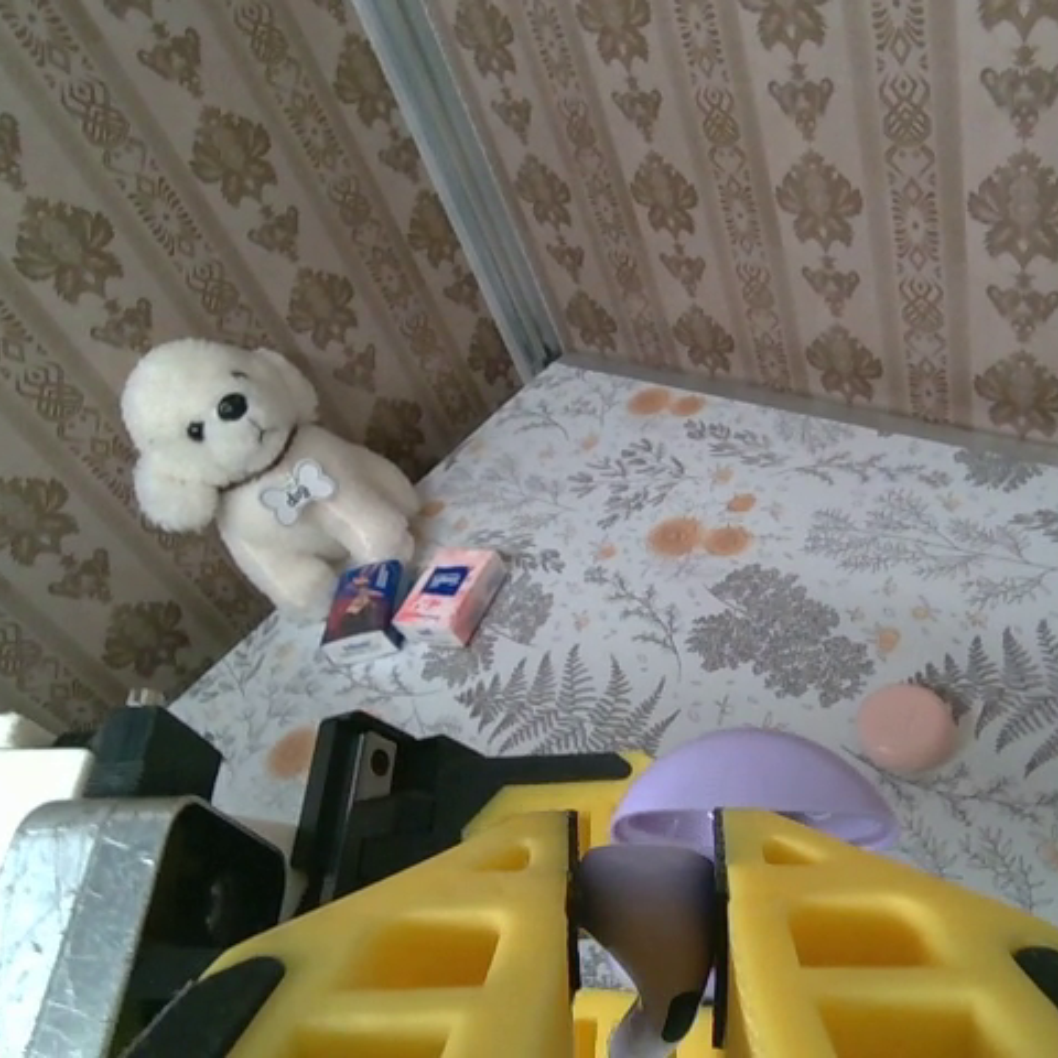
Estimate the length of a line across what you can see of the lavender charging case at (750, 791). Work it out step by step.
Real size: about 4.0 cm
Endpoints: (622, 798), (871, 785)
Size in the image = sqrt((871 - 622)^2 + (798 - 785)^2) = 249 px
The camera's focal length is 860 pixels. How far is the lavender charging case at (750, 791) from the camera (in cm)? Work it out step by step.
Distance = focal length * real size / size in the image = 860 * 4.0 / 249 = 13.8 cm
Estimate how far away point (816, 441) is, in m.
0.662
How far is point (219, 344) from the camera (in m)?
0.637
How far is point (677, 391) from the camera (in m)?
0.769
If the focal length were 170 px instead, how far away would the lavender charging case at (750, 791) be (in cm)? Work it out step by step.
Distance = focal length * real size / size in the image = 170 * 4.0 / 249 = 2.7 cm
